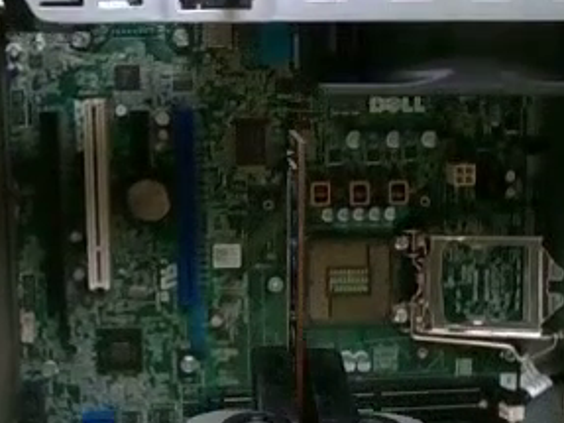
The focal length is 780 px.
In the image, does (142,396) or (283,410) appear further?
(142,396)

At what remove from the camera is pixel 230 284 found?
37.4 cm

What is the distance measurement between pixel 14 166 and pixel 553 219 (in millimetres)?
254

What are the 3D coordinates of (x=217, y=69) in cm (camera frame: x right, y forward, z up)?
(-3.0, 35.7, 6.6)

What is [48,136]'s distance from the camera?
349 millimetres

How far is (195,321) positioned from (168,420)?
51mm

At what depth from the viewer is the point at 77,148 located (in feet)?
1.161

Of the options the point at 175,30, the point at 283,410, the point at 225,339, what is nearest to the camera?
the point at 283,410

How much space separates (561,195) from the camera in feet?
1.197

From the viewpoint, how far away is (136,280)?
369mm

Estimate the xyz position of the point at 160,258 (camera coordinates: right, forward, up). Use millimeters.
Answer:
(-58, 368, -22)

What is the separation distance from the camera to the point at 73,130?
353 mm

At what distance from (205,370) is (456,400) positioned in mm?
124

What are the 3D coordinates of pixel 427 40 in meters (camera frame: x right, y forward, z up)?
(0.042, 0.223, 0.049)

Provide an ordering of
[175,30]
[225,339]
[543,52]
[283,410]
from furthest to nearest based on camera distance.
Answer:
1. [225,339]
2. [175,30]
3. [543,52]
4. [283,410]

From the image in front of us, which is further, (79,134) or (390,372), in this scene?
(390,372)

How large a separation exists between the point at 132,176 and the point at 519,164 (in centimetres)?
18.5

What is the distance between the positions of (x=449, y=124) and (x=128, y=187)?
0.154 meters

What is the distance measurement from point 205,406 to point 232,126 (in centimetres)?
13.5

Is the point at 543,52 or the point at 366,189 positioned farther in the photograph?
the point at 366,189

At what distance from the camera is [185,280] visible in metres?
0.364

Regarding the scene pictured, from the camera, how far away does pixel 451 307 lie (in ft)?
1.264

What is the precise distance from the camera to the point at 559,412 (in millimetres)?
411
